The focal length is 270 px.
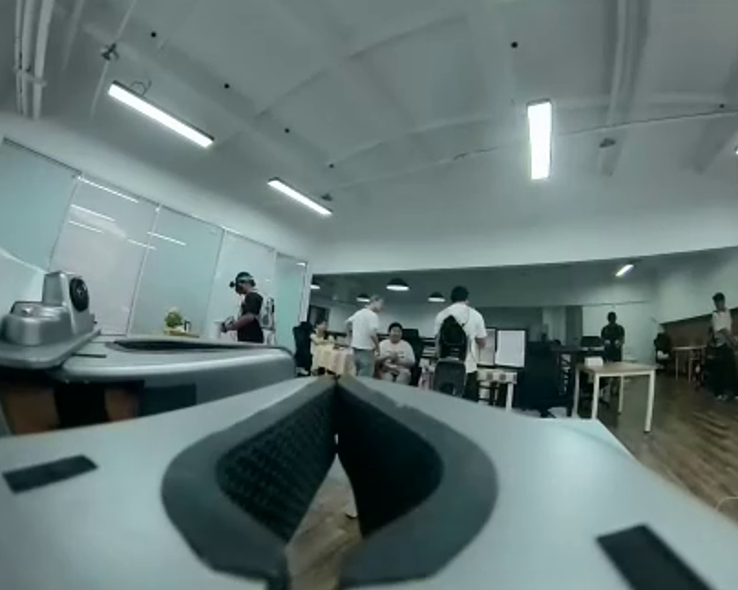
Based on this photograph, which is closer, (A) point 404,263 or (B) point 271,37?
(B) point 271,37

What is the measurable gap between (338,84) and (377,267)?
10.072ft

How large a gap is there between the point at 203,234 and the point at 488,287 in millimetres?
6040

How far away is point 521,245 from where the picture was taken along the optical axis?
12.386ft

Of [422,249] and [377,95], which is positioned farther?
[422,249]

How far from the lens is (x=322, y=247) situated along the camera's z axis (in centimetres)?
564.7

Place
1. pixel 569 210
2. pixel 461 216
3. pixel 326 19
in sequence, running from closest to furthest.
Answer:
pixel 326 19
pixel 569 210
pixel 461 216

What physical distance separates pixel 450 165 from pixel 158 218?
14.499 ft

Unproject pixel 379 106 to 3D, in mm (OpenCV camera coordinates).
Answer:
(172, -2274, 2886)

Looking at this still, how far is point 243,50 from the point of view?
200.4 cm

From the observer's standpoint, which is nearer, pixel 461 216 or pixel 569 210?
pixel 569 210

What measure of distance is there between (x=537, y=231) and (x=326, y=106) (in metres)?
3.413

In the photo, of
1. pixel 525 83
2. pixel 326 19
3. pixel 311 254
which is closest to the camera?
pixel 326 19

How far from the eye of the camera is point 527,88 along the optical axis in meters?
2.311

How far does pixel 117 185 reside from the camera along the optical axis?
2.475m

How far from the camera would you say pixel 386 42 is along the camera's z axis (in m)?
1.989

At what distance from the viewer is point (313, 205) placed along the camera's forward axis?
12.332 ft

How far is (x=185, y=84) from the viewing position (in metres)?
2.240

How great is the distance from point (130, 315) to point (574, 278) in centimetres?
784.7

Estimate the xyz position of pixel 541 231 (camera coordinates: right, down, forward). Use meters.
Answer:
(2.516, -0.840, 3.644)

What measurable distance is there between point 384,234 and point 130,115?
4.508m

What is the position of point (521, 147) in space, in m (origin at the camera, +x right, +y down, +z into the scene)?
(2.189, -1.966, 3.291)

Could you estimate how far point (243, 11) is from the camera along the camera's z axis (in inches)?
61.32
